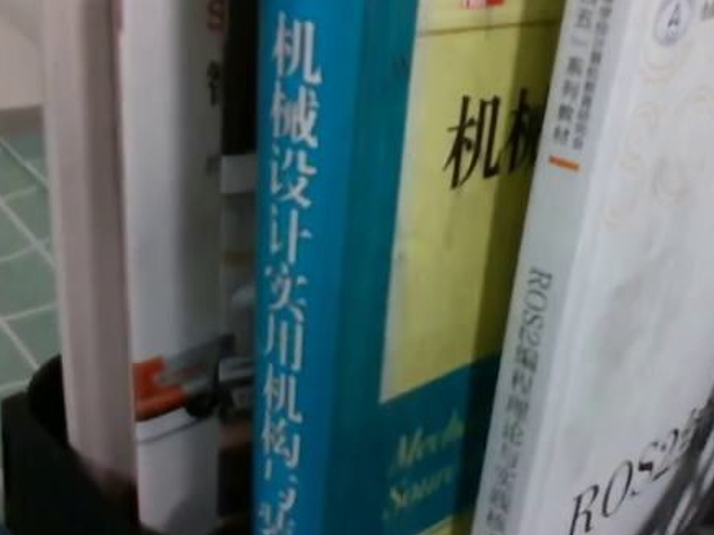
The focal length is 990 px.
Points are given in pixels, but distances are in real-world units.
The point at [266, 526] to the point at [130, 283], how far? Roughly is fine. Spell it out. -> Seven centimetres.
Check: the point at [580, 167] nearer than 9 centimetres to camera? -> No.
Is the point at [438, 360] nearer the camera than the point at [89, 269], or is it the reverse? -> The point at [438, 360].
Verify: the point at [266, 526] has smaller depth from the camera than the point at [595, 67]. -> No.
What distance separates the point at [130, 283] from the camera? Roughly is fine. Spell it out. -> Twenty-four centimetres.
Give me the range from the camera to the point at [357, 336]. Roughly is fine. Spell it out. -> Nineteen centimetres.
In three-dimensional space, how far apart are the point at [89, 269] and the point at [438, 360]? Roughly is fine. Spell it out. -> Ten centimetres.
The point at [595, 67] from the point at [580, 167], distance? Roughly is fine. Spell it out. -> Two centimetres.
